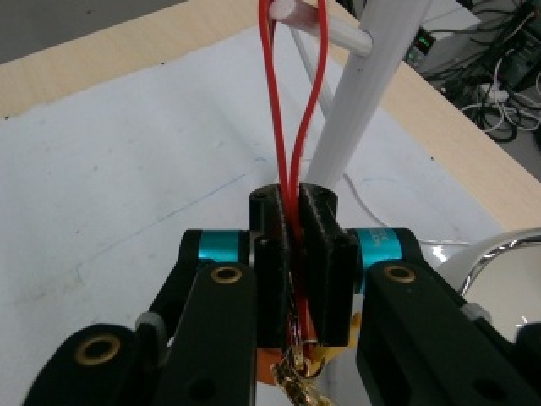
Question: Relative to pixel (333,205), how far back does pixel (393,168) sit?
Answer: Estimated 17.5 centimetres.

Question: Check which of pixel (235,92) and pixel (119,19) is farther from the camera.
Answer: It would be pixel (119,19).

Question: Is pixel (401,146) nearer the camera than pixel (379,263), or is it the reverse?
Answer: Pixel (379,263), I think.

